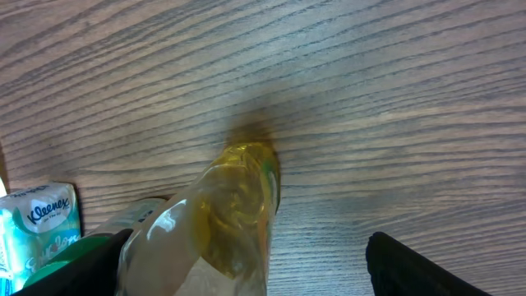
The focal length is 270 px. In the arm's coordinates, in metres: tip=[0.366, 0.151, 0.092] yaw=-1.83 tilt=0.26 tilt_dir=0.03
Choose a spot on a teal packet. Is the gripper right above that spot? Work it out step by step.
Teal packet: at (39, 209)
Going straight down, the gripper lands at: (270, 177)
Error right in the image ~ -0.154 m
Error up in the image ~ -0.022 m
Image right, in the arm's axes = (cos(yaw), sin(yaw)) = (cos(-1.83), sin(-1.83)) = (-0.256, -0.967)
Image up, in the arm's axes = (-sin(yaw), cos(yaw)) = (0.967, -0.256)
Move = error right * image right + error up * image up = -0.154 * (-0.256, -0.967) + (-0.022) * (0.967, -0.256) = (0.018, 0.155) m
Goal = tip + move = (0.366, 0.151) + (0.018, 0.155) = (0.384, 0.306) m
Length of the move = sqrt(0.018**2 + 0.155**2) = 0.156 m
Lined up (within 0.02 m)? 0.156 >= 0.02, so no
